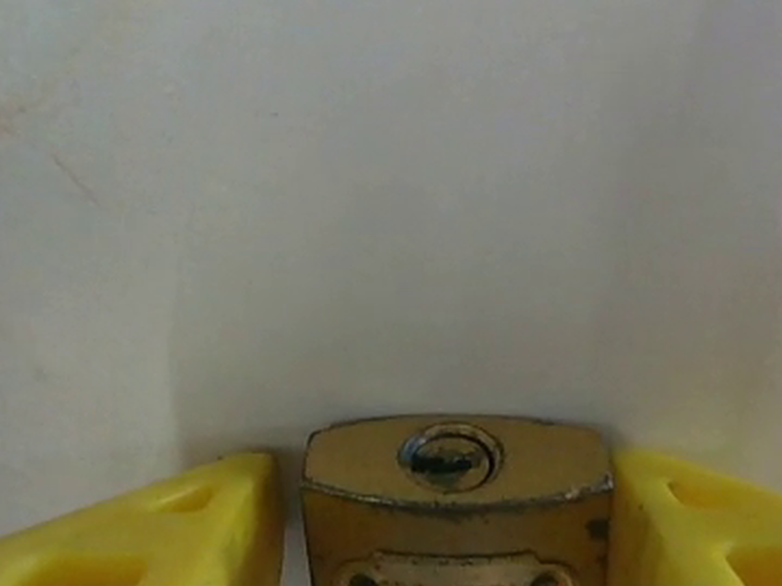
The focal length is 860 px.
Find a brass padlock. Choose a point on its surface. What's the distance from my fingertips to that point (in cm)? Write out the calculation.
Where the fingertips would meet: at (441, 498), depth ≈ 9.4 cm
Brass padlock: at (459, 584), depth ≈ 7.8 cm
Ahead = object depth - fingertip depth = 7.8 - 9.4 = -1.6 cm
Right of the fingertips ≈ 0.1 cm
Down from the fingertips ≈ 0.2 cm
Straight-line distance = sqrt(ahead^2 + right^2 + down^2) = sqrt((-1.6)^2 + 0.1^2 + 0.2^2) = 1.6 cm
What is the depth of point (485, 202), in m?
0.078
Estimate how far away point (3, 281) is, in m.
0.083
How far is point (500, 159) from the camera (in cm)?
7.6
